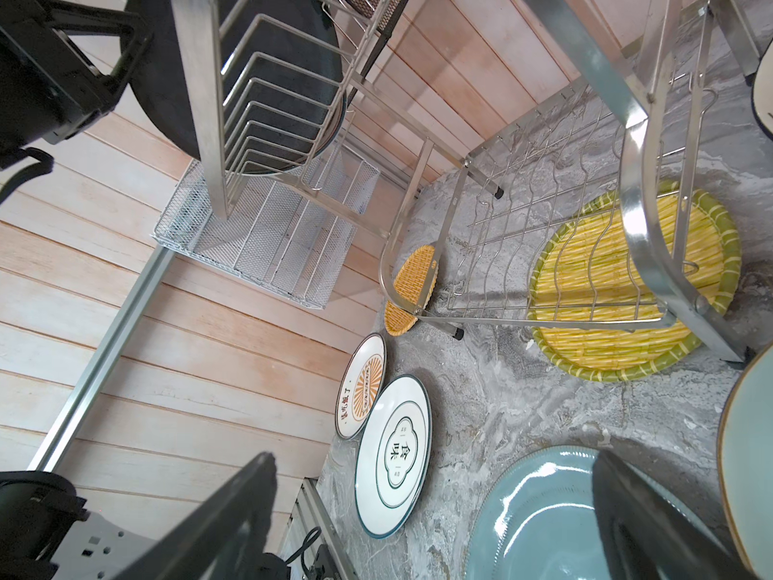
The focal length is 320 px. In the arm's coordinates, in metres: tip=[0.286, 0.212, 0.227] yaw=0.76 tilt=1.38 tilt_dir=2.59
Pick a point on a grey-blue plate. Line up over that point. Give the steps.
Grey-blue plate: at (534, 534)
Spot straight below the gripper: (723, 545)
Gap right in the picture ~ -0.124 m
Gap up in the picture ~ 0.020 m
Picture right, in the arm's axes = (cos(yaw), sin(yaw)) = (cos(0.76), sin(0.76)) = (0.725, 0.689)
Picture up, in the arm's axes = (-sin(yaw), cos(yaw)) = (-0.689, 0.725)
Move = gap right * picture right + gap up * picture up = -0.124 * (0.725, 0.689) + 0.020 * (-0.689, 0.725) = (-0.104, -0.071) m
Target = tip + move = (0.286, 0.212) + (-0.104, -0.071) = (0.182, 0.141) m
Distance to move = sqrt((-0.104)**2 + (-0.071)**2) = 0.126 m
Already lined up (within 0.02 m)? 0.126 >= 0.02, so no
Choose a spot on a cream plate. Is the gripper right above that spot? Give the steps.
Cream plate: at (392, 462)
Spot straight below the gripper: (723, 545)
Gap right in the picture ~ -0.357 m
Gap up in the picture ~ 0.131 m
Picture right, in the arm's axes = (cos(yaw), sin(yaw)) = (cos(0.76), sin(0.76)) = (0.725, 0.689)
Picture up, in the arm's axes = (-sin(yaw), cos(yaw)) = (-0.689, 0.725)
Move = gap right * picture right + gap up * picture up = -0.357 * (0.725, 0.689) + 0.131 * (-0.689, 0.725) = (-0.349, -0.151) m
Target = tip + move = (0.286, 0.212) + (-0.349, -0.151) = (-0.063, 0.061) m
Distance to move = sqrt((-0.349)**2 + (-0.151)**2) = 0.380 m
Lined up (within 0.02 m)? 0.380 >= 0.02, so no
